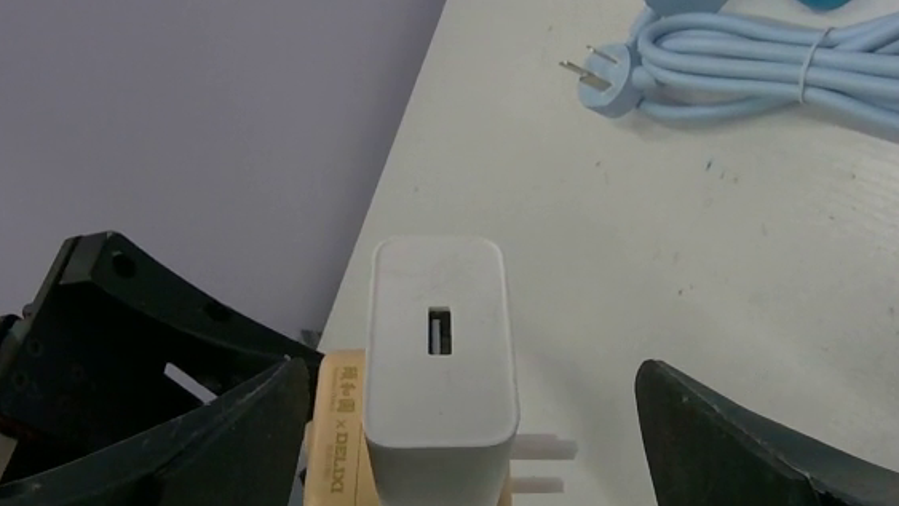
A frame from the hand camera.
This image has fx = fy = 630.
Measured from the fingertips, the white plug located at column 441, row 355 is 0.020 m away.
